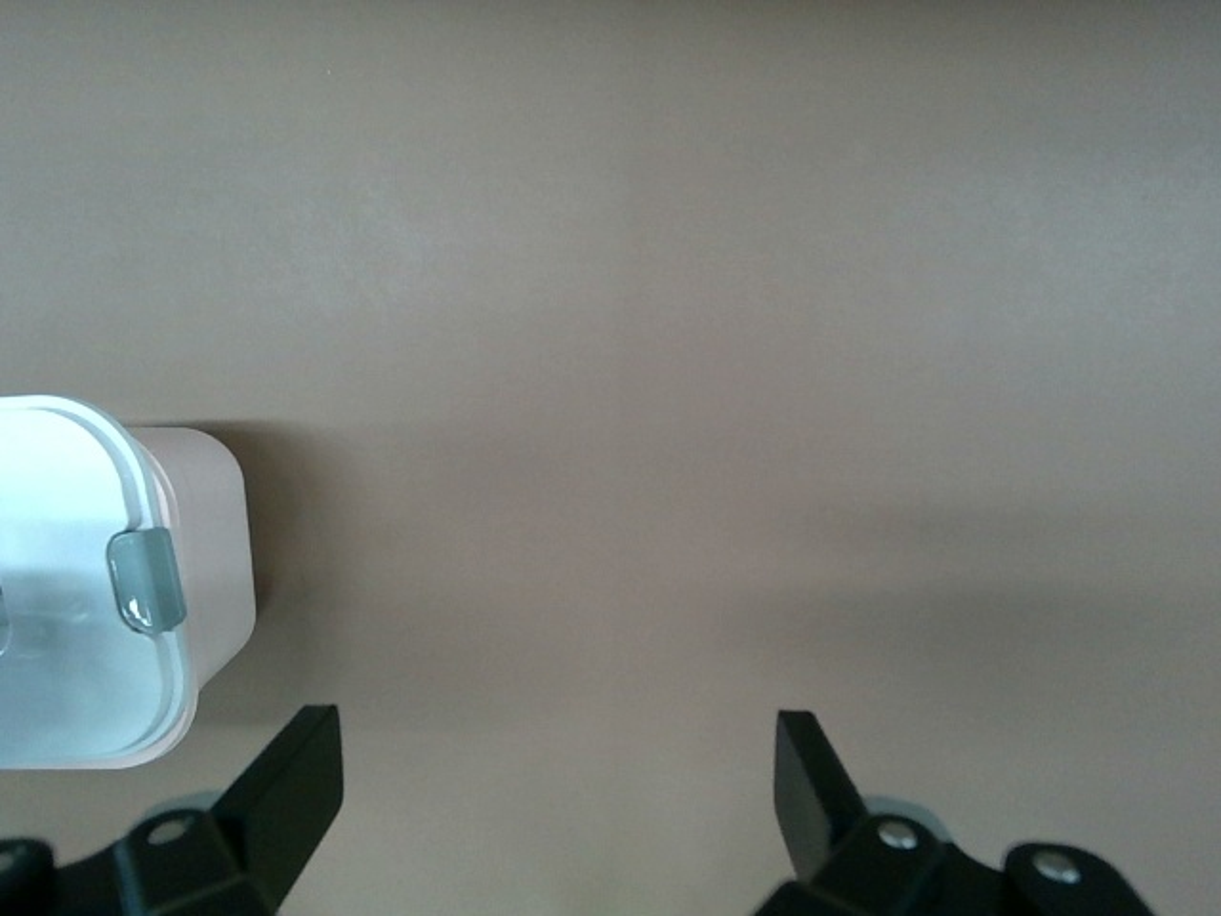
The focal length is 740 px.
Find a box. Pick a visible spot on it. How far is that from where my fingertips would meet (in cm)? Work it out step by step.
Where the fingertips would meet: at (566, 729), depth ≈ 16.4 cm
Box: at (199, 552), depth ≈ 49.8 cm
Ahead = object depth - fingertip depth = 49.8 - 16.4 = 33.4 cm
Right of the fingertips ≈ -27.2 cm
Down from the fingertips ≈ 0.2 cm
Total distance = sqrt(ahead^2 + right^2 + down^2) = sqrt(33.4^2 + (-27.2)^2 + 0.2^2) = 43.1 cm
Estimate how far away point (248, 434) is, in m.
0.59
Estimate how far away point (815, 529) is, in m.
0.58
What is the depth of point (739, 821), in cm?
62.7
